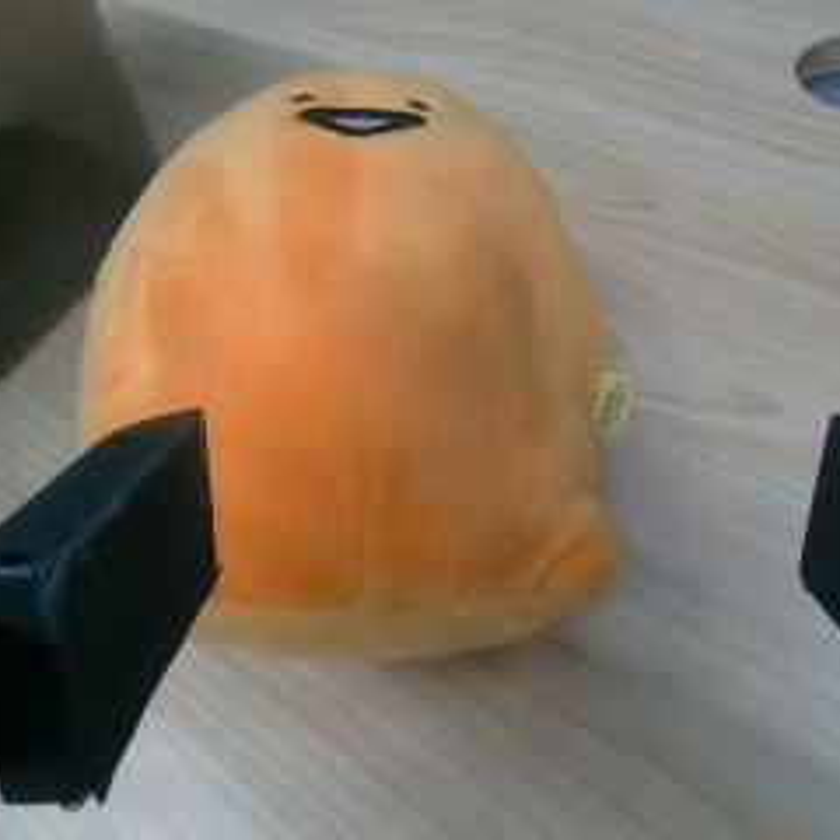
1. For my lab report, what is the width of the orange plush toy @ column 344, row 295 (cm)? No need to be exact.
~12 cm
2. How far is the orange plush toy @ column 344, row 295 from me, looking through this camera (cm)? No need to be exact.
~14 cm
